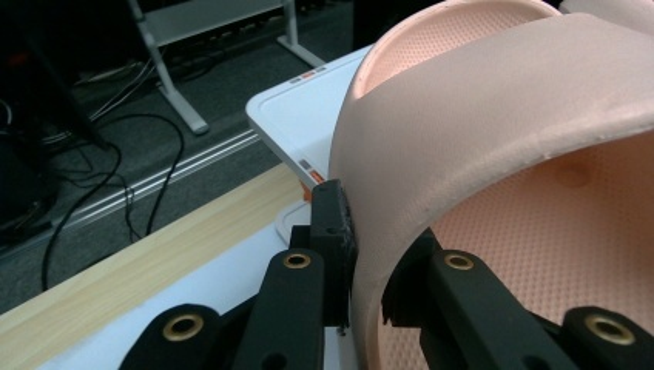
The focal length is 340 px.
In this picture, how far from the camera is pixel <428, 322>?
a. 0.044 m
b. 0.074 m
b.
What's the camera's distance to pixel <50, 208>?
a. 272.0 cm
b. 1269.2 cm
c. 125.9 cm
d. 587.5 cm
c.
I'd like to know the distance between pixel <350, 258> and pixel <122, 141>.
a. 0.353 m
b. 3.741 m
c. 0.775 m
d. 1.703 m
d.
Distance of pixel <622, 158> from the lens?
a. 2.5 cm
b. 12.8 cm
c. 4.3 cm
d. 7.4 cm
b.
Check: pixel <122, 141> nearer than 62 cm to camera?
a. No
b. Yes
a.
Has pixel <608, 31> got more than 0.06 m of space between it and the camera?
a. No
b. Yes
b.
